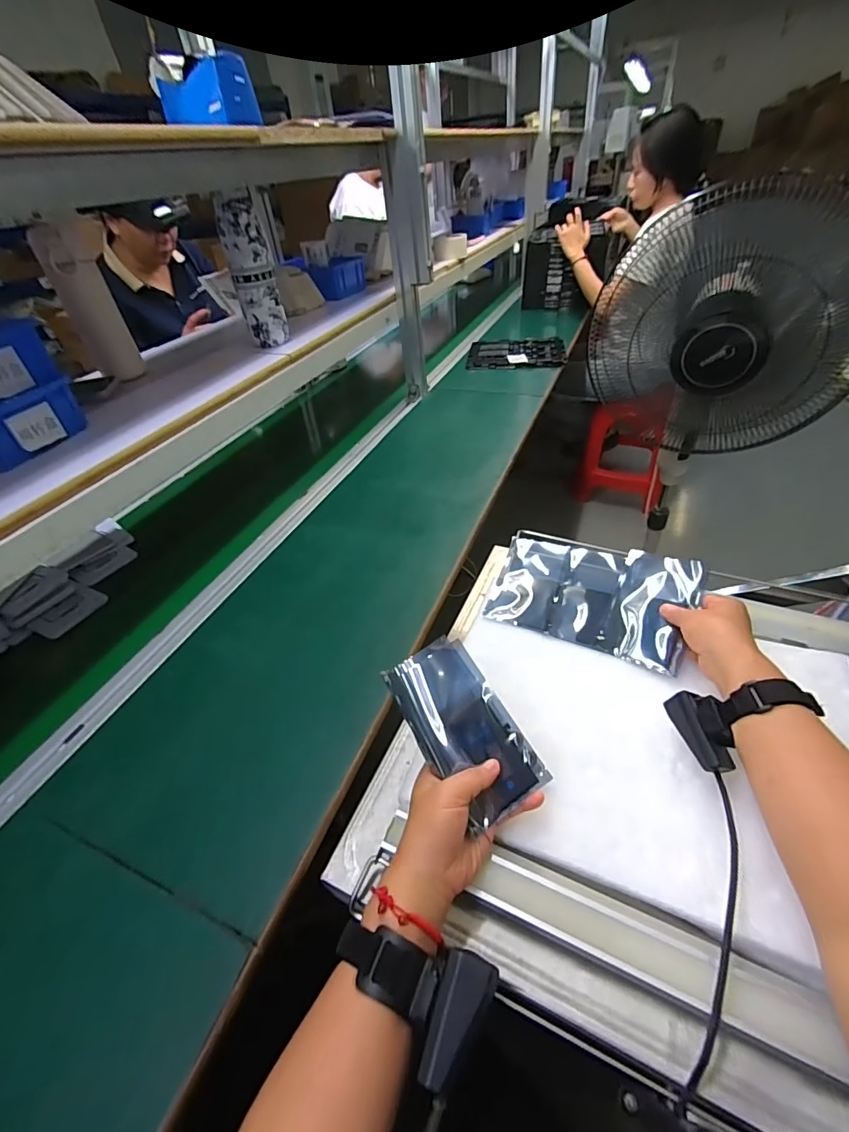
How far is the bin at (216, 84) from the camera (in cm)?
78.1
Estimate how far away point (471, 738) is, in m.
0.400
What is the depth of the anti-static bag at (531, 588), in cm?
62.4
